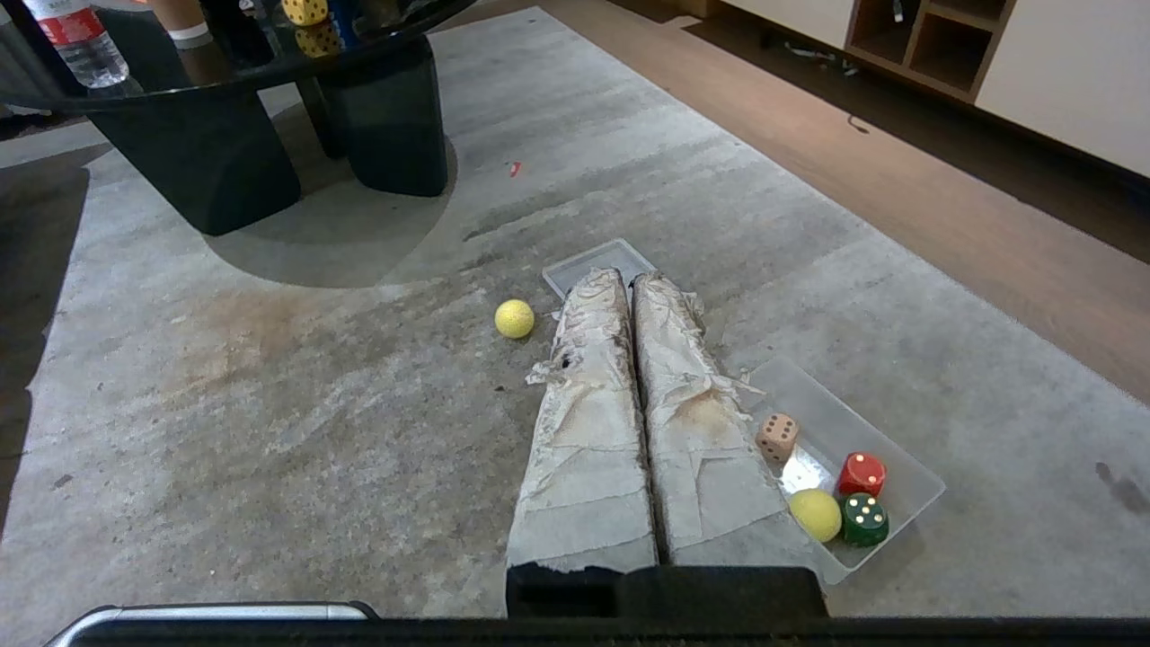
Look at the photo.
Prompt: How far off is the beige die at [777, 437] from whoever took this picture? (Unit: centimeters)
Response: Estimated at 77 cm.

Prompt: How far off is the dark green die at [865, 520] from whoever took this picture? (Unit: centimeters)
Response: Estimated at 68 cm.

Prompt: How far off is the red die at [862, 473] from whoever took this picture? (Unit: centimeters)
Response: Estimated at 72 cm.

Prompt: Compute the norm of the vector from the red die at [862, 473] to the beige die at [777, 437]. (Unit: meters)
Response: About 0.11 m.

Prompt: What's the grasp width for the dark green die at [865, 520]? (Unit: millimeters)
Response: Just about 51 mm.

